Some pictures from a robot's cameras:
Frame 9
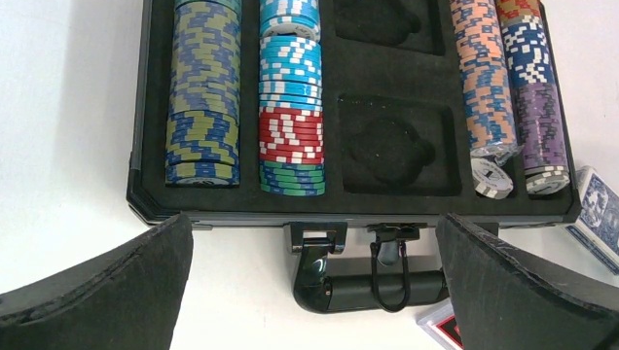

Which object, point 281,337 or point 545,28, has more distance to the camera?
point 545,28

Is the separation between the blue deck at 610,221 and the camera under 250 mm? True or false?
False.

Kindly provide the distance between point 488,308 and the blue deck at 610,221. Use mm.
370

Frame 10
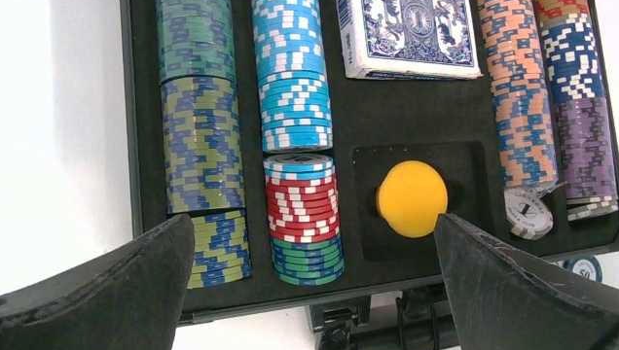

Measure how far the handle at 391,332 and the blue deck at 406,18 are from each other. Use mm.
198

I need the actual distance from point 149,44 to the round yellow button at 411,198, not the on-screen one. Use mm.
176

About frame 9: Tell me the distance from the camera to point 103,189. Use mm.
260

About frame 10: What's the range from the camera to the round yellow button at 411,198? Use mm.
266

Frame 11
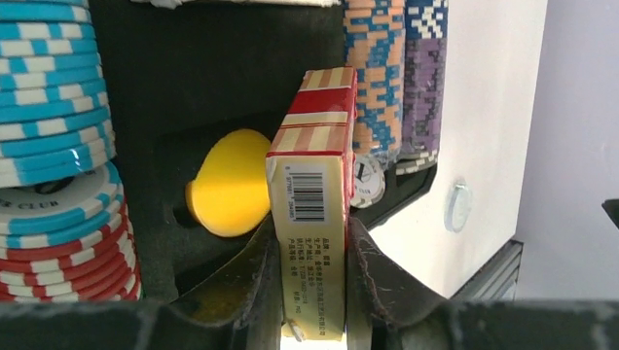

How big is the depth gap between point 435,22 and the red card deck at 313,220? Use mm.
117

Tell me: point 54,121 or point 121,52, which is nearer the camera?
point 54,121

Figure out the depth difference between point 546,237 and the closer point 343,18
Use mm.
553

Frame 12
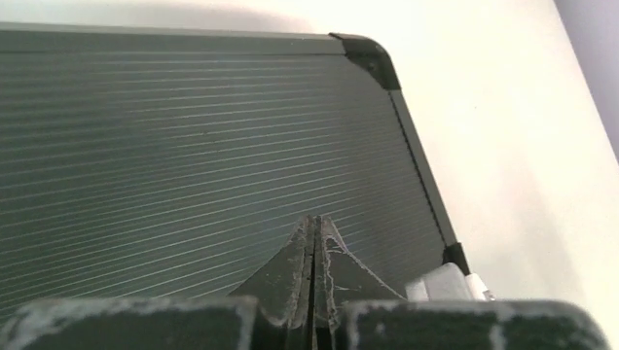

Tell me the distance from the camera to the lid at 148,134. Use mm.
201

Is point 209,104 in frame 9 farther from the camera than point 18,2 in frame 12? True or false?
False.

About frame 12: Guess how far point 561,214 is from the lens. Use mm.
533

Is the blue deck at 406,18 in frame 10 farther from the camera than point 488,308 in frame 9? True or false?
True.

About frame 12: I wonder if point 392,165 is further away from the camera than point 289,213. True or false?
True.

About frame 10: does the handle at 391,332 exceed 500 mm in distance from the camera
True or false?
False.

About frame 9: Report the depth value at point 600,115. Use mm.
445

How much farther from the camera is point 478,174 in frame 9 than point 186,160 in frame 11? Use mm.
141

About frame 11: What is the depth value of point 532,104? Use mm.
657

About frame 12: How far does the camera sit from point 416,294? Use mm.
171

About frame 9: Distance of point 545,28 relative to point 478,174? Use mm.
158

